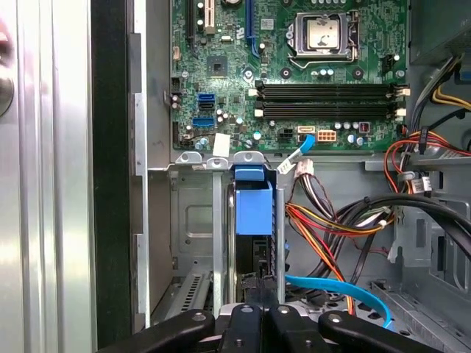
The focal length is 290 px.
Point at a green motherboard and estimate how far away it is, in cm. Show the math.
Position in the image: (268, 73)
Edge pixels: (171, 76), (404, 76)
Apparent span = 404 - 171 = 233 px
True span ≈ 24.2 cm
Distance from the camera = focal length · true span / apparent span = 290 · 24.2 / 233 = 30.1 cm
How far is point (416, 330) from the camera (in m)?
0.228
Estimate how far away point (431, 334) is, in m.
0.213
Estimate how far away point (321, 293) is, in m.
0.257
